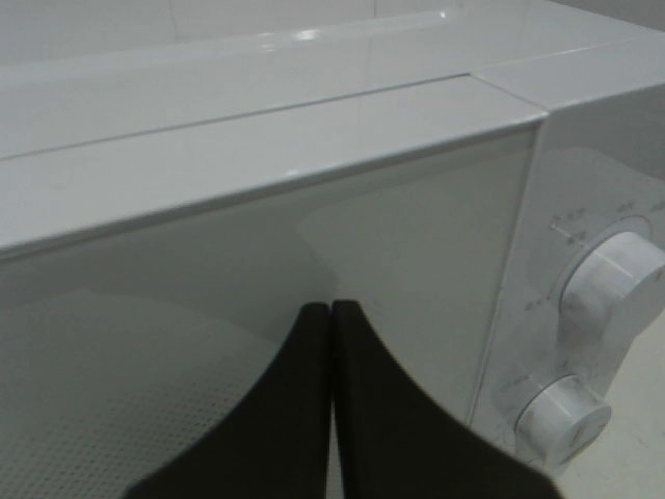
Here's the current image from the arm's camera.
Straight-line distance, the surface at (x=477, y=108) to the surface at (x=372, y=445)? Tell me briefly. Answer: 0.091 metres or so.
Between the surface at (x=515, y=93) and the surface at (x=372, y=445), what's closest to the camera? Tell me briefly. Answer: The surface at (x=372, y=445), it seems.
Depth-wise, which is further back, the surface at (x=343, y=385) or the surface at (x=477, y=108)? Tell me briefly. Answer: The surface at (x=477, y=108).
